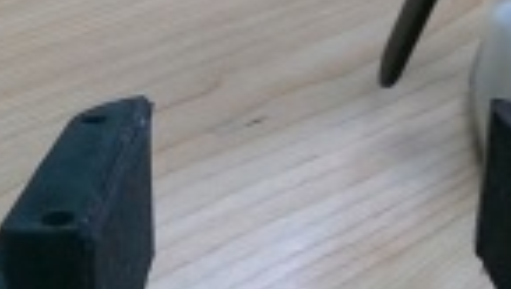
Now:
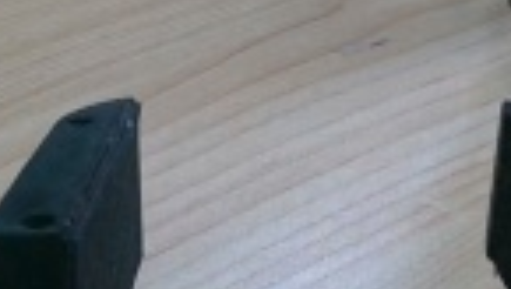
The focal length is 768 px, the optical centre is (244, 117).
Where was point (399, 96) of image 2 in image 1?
[272, 177]
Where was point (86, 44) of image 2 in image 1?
out of view
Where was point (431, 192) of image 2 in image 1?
[298, 278]
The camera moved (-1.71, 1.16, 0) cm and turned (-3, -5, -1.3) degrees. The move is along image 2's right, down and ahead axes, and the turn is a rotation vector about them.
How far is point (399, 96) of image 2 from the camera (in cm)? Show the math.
Same point in image 1: (272, 177)
Lens distortion: small
With the camera's turn undone = (272, 177) rotated by (3, 5, 1.3) degrees = (338, 138)
Shift in x = 338 - 399 = -61 px
Pixels from centre = 338 - 244 = 94 px
Depth = (focal length × move right - pixels from centre × move ahead) / shift = (768 × (-1.71) - 94 × 0) / (-61) = (-1313.28 - 0) / (-61) = -1313.28 / (-61) = 21.5 cm
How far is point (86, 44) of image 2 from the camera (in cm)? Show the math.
Same point in image 1: out of view, so can't triangulate
Depth by eye ≈ 22.0 cm
